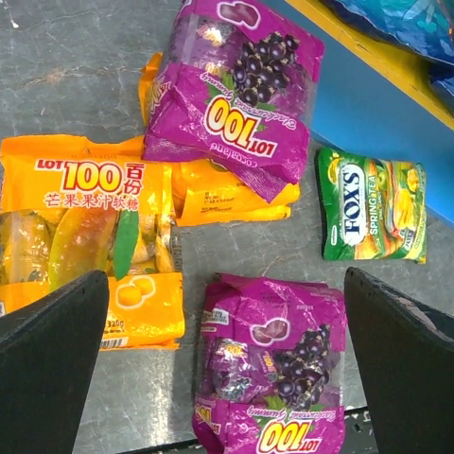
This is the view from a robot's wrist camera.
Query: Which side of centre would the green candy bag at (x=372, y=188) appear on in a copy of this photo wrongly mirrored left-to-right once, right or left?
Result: Left
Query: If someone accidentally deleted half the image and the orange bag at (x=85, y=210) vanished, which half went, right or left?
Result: Left
